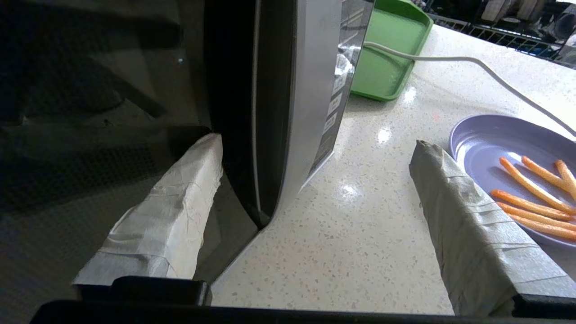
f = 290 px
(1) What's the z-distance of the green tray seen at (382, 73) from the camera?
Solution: 0.466 metres
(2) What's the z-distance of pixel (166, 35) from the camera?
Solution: 0.099 metres
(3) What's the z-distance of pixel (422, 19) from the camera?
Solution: 0.618 metres
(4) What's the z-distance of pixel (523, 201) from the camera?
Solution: 0.313 metres
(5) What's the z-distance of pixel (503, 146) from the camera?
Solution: 0.377 metres
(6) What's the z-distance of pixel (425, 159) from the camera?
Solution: 0.116 metres
